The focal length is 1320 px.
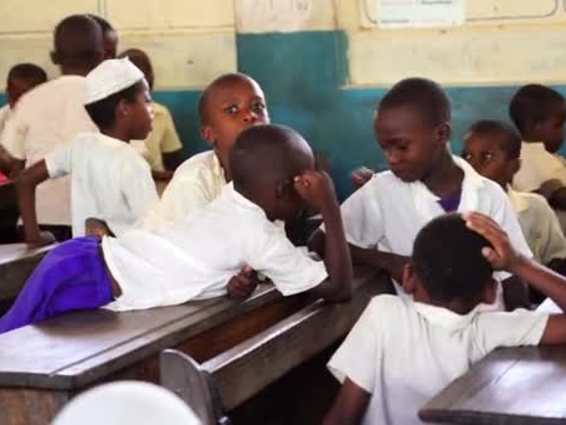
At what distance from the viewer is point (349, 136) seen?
6693 mm

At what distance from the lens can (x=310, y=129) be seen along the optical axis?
6.76 metres

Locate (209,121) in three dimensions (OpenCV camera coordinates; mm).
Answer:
(-235, -290, 4217)

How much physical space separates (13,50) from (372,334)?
16.6 feet

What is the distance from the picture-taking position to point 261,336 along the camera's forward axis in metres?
3.04

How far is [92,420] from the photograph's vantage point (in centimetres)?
130

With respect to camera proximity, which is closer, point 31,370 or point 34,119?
point 31,370

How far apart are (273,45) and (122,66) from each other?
210 cm

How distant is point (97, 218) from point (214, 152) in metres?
0.58

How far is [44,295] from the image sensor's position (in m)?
3.54

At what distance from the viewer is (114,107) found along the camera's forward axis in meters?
4.67

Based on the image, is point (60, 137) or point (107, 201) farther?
point (60, 137)

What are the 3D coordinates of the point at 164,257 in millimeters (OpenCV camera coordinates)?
(-311, 119, 3486)

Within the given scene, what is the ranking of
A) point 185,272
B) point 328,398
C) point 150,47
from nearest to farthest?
point 185,272 → point 328,398 → point 150,47

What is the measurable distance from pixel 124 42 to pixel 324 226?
12.5ft

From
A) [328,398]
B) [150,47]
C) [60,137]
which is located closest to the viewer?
[328,398]

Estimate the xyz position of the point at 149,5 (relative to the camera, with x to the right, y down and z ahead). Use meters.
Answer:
(-0.72, -1.11, 7.14)

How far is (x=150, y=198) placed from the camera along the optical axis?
451cm

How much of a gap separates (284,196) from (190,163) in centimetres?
73

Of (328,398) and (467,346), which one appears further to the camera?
(328,398)

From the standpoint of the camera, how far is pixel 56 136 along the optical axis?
575 cm

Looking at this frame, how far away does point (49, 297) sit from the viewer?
3.53 metres

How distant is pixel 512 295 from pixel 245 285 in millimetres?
747
